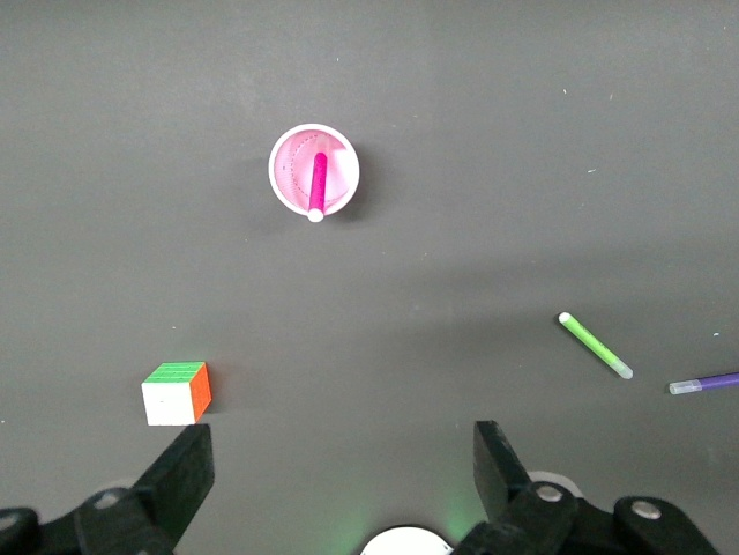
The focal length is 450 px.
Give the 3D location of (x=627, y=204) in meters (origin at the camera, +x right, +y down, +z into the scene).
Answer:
(0.313, -0.096, 0.546)

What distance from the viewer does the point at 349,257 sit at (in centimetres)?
56.7

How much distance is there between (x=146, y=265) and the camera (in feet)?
1.875

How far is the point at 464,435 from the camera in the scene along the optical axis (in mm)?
634

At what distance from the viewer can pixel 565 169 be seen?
1.758 feet

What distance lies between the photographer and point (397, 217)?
55.3 centimetres

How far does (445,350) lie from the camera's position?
0.600 meters

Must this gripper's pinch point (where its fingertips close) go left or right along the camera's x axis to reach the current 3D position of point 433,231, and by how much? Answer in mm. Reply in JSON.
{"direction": "right", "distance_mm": 86}

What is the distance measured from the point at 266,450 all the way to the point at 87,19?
1.904ft

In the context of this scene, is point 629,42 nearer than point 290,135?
No

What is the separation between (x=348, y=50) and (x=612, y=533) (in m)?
0.521

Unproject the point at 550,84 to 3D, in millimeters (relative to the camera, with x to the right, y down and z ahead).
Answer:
(204, -227, 511)

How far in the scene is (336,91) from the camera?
0.514 m

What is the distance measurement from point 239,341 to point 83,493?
0.356 meters

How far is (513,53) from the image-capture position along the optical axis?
0.502 meters

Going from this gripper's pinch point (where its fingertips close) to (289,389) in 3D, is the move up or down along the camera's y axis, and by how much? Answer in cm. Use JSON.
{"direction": "down", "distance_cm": 8.5}

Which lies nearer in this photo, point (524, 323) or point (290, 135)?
point (290, 135)

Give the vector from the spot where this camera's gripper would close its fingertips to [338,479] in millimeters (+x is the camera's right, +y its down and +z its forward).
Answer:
(-40, 227, 493)

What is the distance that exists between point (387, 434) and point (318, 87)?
0.464 metres

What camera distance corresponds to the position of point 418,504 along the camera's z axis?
26.29 inches

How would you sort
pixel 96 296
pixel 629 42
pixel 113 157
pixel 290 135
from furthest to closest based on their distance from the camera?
pixel 96 296
pixel 113 157
pixel 629 42
pixel 290 135

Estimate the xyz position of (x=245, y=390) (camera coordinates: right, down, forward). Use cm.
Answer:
(-17.7, 14.9, 61.9)

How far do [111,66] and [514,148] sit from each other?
477 millimetres

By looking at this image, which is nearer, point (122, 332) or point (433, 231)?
point (433, 231)

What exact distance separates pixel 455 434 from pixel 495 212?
315 millimetres

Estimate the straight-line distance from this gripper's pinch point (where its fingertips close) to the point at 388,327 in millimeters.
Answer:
429

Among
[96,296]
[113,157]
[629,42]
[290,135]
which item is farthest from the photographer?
[96,296]
